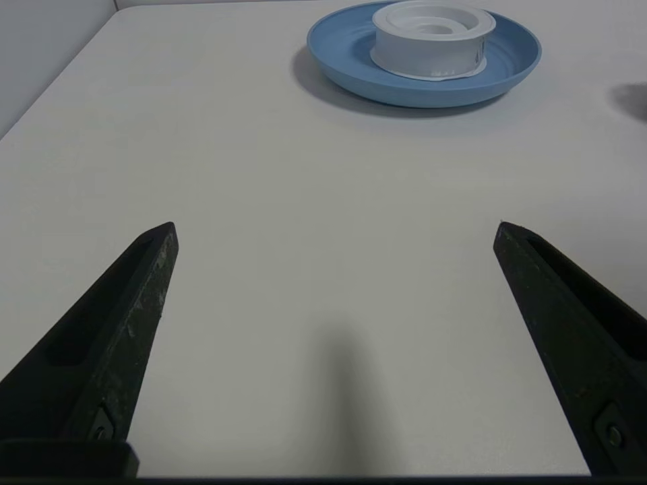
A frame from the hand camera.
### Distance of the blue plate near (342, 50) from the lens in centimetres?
It's about 41.5 cm away.

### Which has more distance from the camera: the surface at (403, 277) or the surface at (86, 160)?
The surface at (86, 160) is more distant.

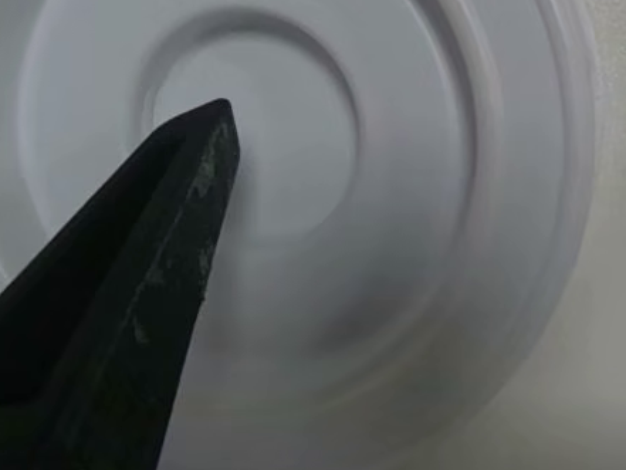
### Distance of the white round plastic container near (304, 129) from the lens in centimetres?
It's about 14.4 cm away.

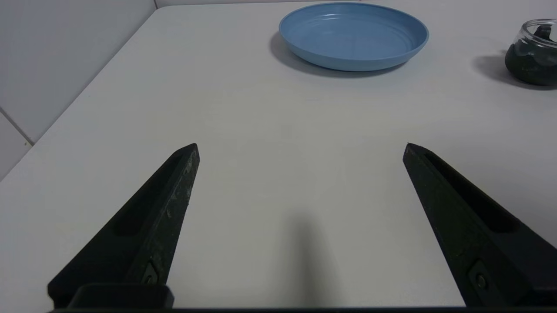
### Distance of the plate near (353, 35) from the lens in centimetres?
It's about 41.4 cm away.

